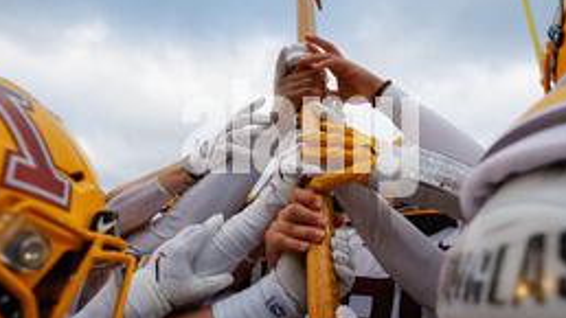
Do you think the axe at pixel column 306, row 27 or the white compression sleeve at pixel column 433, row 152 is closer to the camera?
white compression sleeve
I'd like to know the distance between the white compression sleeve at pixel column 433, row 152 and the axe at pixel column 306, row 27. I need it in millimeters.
415
